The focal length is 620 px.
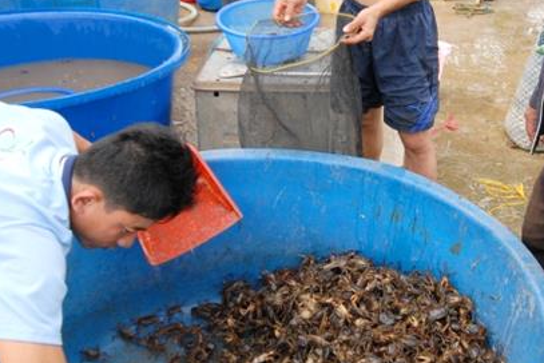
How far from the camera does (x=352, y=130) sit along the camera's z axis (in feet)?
9.42

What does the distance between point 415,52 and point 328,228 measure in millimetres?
930

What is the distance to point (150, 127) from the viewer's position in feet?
5.50

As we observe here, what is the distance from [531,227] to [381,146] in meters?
1.39

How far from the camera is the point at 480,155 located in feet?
13.1

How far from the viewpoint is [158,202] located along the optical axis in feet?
5.08

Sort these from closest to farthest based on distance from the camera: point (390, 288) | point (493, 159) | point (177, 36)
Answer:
point (390, 288) → point (177, 36) → point (493, 159)

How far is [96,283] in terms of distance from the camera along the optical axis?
2624mm

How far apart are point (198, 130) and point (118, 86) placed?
2.55 ft

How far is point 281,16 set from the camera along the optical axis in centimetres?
294

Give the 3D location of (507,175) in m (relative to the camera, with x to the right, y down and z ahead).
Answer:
(1.50, -0.04, 3.77)

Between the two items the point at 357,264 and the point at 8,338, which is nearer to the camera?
the point at 8,338

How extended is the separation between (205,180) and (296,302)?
1.92 feet

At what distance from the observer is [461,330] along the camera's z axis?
2058mm

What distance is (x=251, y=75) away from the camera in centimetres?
276

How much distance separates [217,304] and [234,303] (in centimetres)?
12

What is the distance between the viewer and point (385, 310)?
7.21 feet

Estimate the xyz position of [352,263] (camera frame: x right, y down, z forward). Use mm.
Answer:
(323, 316, 2421)

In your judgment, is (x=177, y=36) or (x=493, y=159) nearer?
(x=177, y=36)

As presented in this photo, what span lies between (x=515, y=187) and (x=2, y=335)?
3046 mm

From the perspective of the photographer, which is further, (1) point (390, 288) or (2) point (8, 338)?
(1) point (390, 288)

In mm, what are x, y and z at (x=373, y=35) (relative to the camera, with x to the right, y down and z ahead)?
(463, -660, 2716)

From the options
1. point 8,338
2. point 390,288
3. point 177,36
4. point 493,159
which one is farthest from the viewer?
point 493,159
